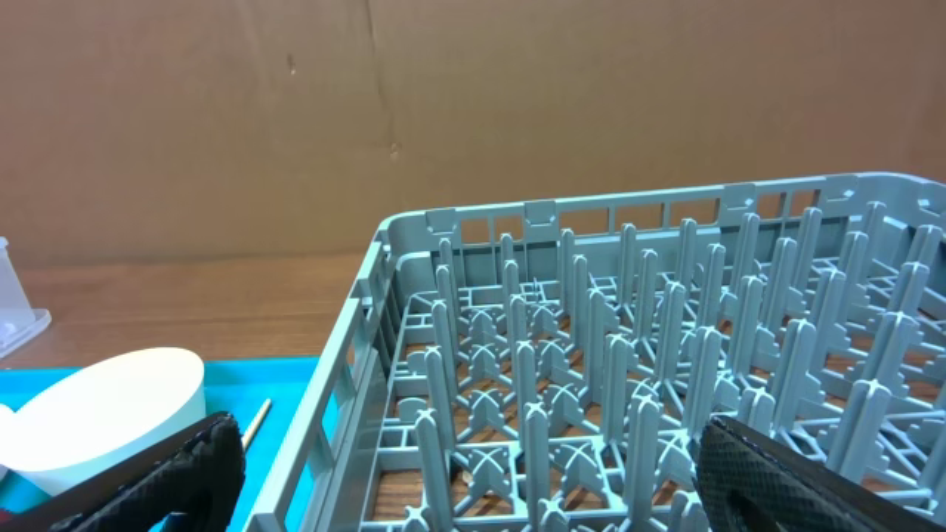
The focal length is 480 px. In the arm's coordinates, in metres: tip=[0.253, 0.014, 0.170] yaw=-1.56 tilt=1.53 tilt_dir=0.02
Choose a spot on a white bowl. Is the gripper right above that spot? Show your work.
White bowl: at (129, 399)
Spot straight below the gripper: below the image
Error right in the image: about -0.254 m
Error up in the image: about 0.184 m
Image right, in the arm's axes = (cos(yaw), sin(yaw)) = (cos(-1.56), sin(-1.56)) = (0.011, -1.000)
Image up, in the arm's axes = (-sin(yaw), cos(yaw)) = (1.000, 0.011)
Move = error right * image right + error up * image up = -0.254 * (0.011, -1.000) + 0.184 * (1.000, 0.011) = (0.181, 0.256) m
Goal = tip + move = (0.253, 0.014) + (0.181, 0.256) = (0.434, 0.270) m
Distance to move = sqrt(0.181^2 + 0.256^2) = 0.314 m
Lined up (within 0.02 m)? 0.314 >= 0.02, so no
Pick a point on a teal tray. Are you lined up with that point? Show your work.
Teal tray: at (244, 382)
Spot straight below the gripper: below the image
Error right in the image: about -0.214 m
Error up in the image: about 0.252 m
Image right, in the arm's axes = (cos(yaw), sin(yaw)) = (cos(-1.56), sin(-1.56)) = (0.011, -1.000)
Image up, in the arm's axes = (-sin(yaw), cos(yaw)) = (1.000, 0.011)
Move = error right * image right + error up * image up = -0.214 * (0.011, -1.000) + 0.252 * (1.000, 0.011) = (0.250, 0.217) m
Goal = tip + move = (0.253, 0.014) + (0.250, 0.217) = (0.503, 0.231) m
Distance to move = sqrt(0.250^2 + 0.217^2) = 0.331 m
Lined up (within 0.02 m)? 0.331 >= 0.02, so no
